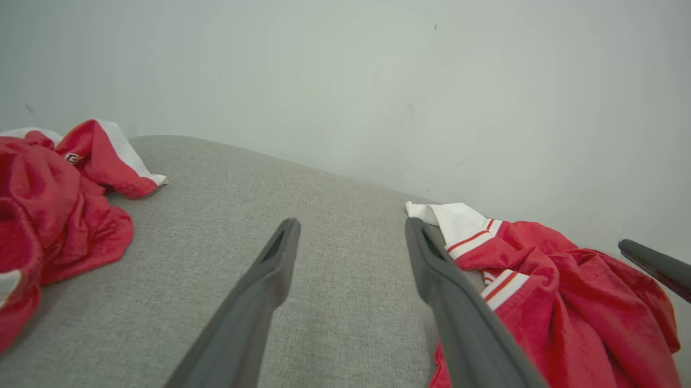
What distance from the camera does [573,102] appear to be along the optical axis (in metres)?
0.577

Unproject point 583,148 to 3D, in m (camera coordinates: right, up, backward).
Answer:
(0.580, 0.093, -0.631)

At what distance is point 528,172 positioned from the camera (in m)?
0.666

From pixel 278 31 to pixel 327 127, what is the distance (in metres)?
0.214

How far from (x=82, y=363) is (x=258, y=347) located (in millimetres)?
131

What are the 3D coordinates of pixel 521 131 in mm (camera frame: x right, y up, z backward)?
(410, 129, -612)

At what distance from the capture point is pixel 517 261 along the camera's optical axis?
0.810 ft

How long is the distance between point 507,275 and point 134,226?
0.286 meters

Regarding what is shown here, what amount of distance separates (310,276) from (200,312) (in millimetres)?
76

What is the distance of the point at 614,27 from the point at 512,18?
217 millimetres

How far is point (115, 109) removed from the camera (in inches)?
23.64

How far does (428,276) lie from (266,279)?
4.7cm

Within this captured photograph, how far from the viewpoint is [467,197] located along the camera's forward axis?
0.707 meters

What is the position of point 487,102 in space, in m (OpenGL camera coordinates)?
(0.314, 0.185, -0.581)

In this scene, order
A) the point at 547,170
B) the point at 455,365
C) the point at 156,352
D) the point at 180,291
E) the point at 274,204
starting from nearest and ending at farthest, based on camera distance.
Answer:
the point at 455,365 → the point at 156,352 → the point at 180,291 → the point at 274,204 → the point at 547,170

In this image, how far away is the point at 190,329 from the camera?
0.152 m

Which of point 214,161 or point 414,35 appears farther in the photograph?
point 414,35

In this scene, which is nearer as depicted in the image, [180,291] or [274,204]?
[180,291]

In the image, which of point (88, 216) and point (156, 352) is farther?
point (88, 216)

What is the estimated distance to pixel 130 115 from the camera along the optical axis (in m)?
0.607

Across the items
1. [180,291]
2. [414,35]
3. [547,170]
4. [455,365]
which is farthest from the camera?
[547,170]

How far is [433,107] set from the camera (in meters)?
0.588

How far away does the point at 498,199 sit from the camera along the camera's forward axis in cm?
71.1
